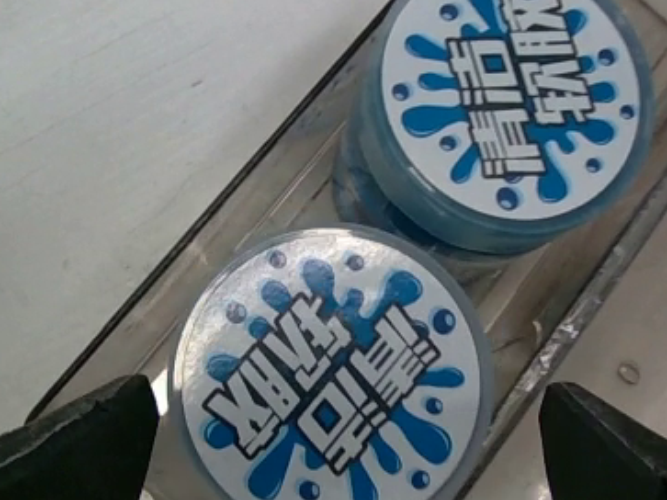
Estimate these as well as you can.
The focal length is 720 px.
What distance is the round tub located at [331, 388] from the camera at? 13.9 centimetres.
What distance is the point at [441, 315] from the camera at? 14.4 centimetres.
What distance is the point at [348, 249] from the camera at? 14.4 centimetres.
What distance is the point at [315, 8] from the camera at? 23.4 centimetres.
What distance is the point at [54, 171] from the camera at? 21.4 centimetres.
